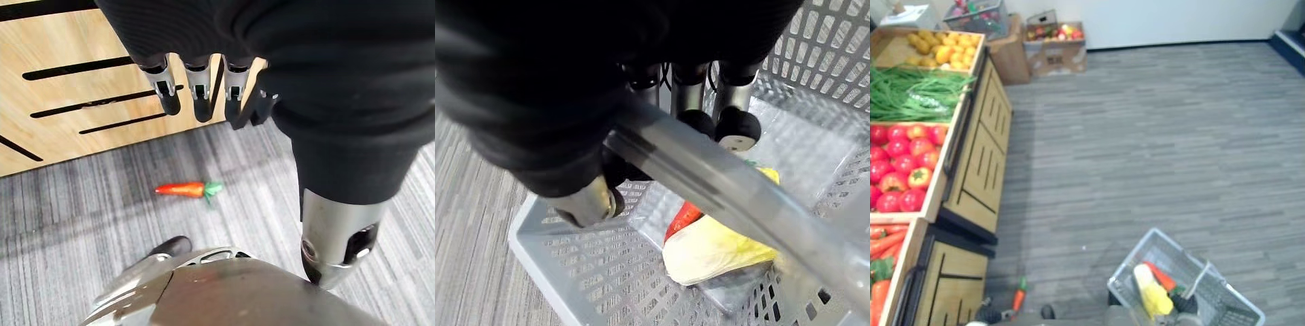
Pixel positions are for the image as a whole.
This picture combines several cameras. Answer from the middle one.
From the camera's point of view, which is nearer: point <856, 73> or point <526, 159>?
Point <526, 159>

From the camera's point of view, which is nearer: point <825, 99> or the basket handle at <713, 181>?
The basket handle at <713, 181>

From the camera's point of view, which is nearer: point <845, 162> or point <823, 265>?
Point <823, 265>

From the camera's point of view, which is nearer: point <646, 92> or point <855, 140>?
Point <646, 92>

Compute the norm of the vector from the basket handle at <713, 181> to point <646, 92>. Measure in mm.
55 mm

